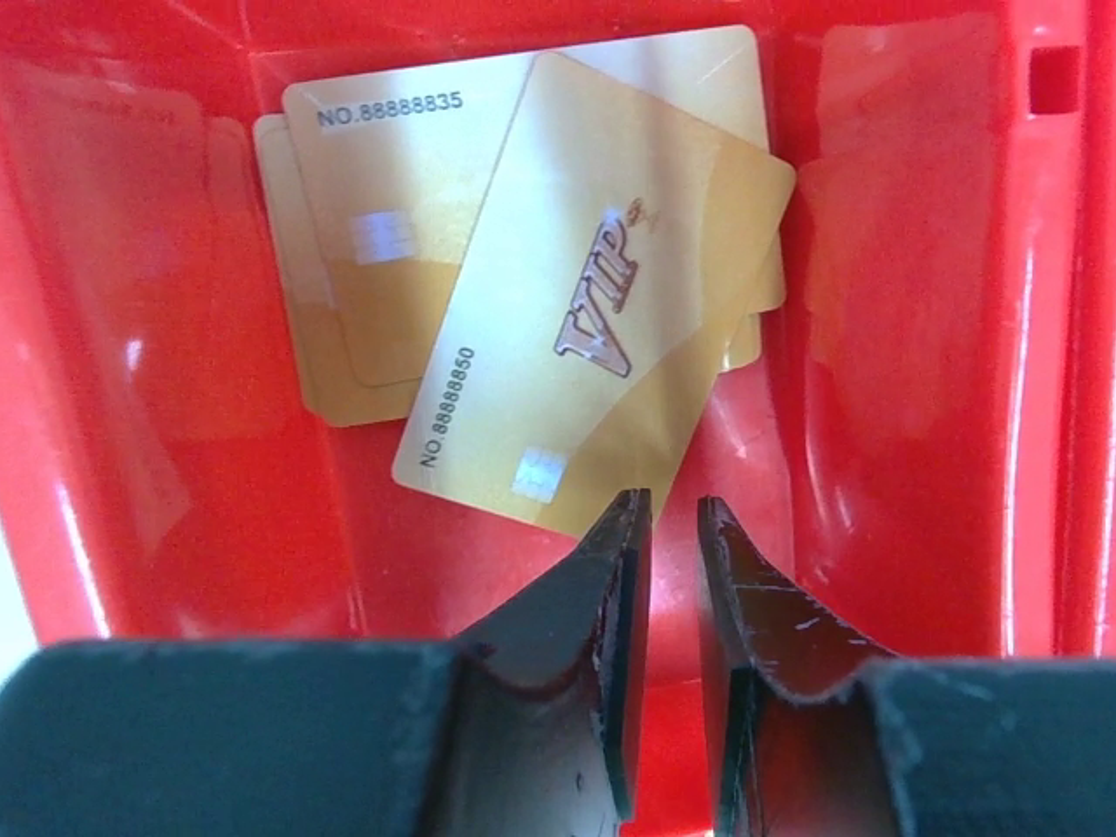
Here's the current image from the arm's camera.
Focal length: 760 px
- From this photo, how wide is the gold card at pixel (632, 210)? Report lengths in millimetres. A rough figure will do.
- About 52 millimeters.
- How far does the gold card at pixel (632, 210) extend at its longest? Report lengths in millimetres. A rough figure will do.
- About 83 millimeters.
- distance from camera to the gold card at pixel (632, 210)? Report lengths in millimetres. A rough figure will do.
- About 141 millimeters.
